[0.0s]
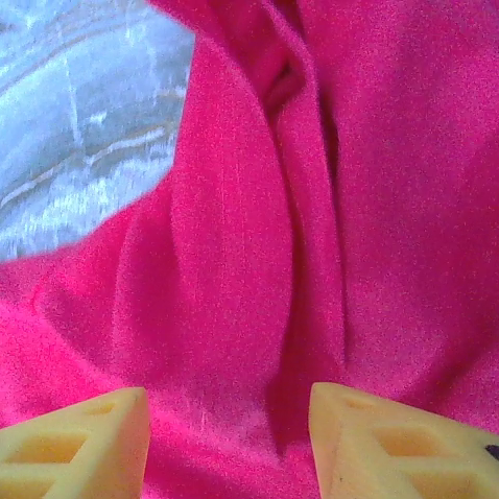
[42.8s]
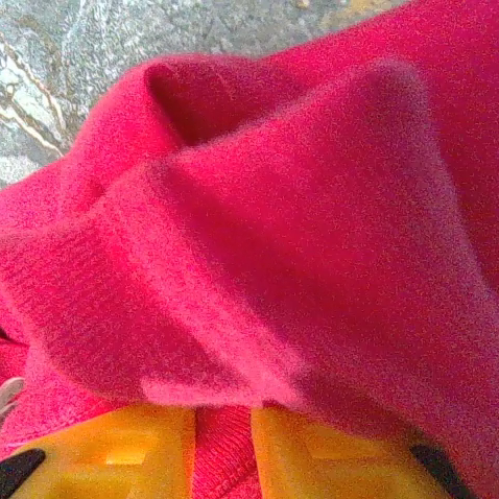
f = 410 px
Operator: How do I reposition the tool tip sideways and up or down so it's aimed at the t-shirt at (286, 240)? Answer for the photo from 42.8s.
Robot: 0.3 inches right, 1.8 inches up
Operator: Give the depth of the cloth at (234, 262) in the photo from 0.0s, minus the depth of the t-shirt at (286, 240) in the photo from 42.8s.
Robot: 2.7 inches
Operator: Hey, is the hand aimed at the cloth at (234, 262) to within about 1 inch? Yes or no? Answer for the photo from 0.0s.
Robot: Yes
